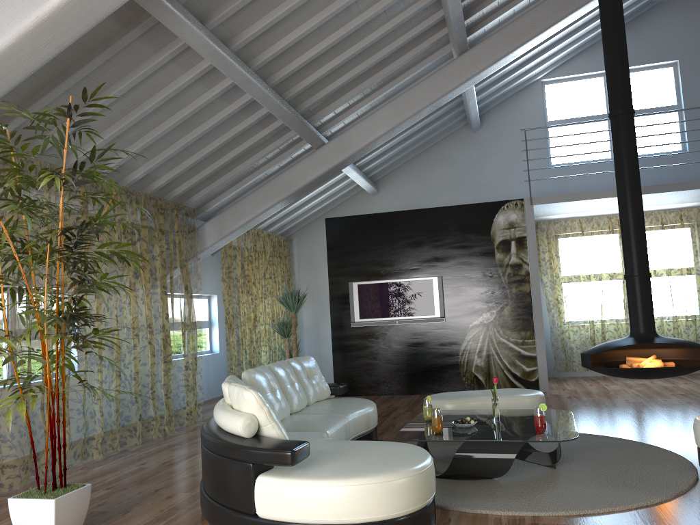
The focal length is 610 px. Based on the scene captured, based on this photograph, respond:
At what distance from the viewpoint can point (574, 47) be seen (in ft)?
31.6

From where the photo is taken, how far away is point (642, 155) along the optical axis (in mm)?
9574

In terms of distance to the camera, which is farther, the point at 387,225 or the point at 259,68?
the point at 387,225

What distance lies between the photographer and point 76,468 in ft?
16.7

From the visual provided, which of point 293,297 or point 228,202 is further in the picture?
point 228,202

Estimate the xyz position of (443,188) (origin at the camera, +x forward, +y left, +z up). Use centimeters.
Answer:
(1022, -159, 125)

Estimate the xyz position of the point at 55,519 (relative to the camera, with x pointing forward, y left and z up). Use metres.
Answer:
(3.22, 1.56, -1.36)

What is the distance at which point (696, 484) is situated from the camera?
3703 millimetres

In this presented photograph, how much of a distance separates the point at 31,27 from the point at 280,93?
329cm

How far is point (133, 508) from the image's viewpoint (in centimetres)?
386

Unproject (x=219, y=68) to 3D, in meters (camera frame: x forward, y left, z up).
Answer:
(4.90, 1.05, 1.57)

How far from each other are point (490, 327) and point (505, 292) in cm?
52

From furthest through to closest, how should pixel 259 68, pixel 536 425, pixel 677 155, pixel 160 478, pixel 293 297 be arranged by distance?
pixel 677 155, pixel 293 297, pixel 259 68, pixel 160 478, pixel 536 425

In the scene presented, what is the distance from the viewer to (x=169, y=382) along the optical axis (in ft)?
44.1

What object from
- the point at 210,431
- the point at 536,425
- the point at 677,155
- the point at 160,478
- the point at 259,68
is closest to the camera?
the point at 210,431

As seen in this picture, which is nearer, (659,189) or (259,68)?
(259,68)

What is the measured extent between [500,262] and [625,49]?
10.4 ft

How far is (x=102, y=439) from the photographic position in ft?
27.9

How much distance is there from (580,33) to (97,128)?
7.09 m

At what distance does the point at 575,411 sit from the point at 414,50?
4.35m

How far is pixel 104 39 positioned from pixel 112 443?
6173 millimetres

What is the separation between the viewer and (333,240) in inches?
350

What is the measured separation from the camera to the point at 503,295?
8.24 metres
